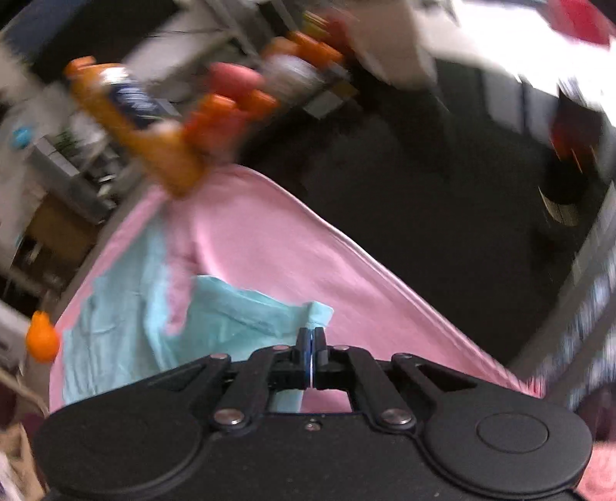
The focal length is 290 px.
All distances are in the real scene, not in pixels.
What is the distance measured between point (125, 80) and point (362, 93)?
13.18 inches

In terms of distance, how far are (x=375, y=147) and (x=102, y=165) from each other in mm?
2266

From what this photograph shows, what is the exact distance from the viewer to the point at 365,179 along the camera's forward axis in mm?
262

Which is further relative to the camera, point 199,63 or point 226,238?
point 199,63

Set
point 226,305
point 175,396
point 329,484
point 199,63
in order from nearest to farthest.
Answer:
point 329,484, point 175,396, point 226,305, point 199,63

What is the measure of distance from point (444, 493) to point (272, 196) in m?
0.304

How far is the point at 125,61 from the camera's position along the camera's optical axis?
4.332 ft

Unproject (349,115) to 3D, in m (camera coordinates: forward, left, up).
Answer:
(0.337, -0.047, 0.199)

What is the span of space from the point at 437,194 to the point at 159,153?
345 mm

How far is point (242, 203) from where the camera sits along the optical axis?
32.8cm

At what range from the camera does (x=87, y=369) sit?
32.7cm

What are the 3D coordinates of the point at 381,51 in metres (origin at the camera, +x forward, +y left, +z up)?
(0.258, -0.078, 0.251)

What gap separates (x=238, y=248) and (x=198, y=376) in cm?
22.6

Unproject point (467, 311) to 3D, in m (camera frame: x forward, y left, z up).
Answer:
(0.164, -0.099, -0.028)

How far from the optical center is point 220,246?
305 mm

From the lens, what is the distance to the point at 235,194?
1.129ft

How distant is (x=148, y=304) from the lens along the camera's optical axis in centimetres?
29.3

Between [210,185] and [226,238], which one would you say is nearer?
[226,238]

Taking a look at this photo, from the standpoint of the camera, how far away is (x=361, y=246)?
0.740ft

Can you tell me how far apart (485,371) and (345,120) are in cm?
32.2

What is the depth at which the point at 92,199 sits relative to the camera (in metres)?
1.678

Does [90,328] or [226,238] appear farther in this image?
[90,328]

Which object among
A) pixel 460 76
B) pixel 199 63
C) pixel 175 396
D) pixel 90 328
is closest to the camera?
pixel 175 396
